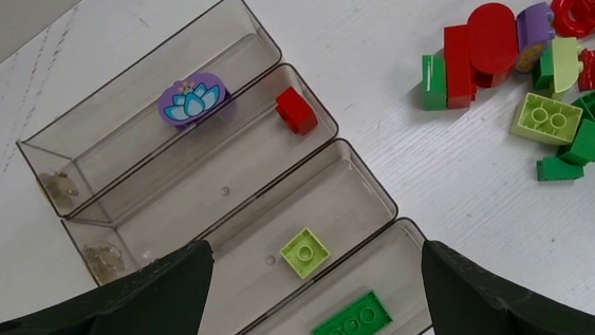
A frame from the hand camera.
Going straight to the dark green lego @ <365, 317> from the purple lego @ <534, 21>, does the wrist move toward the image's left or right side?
left
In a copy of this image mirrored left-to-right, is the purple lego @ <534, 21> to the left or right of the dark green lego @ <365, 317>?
left
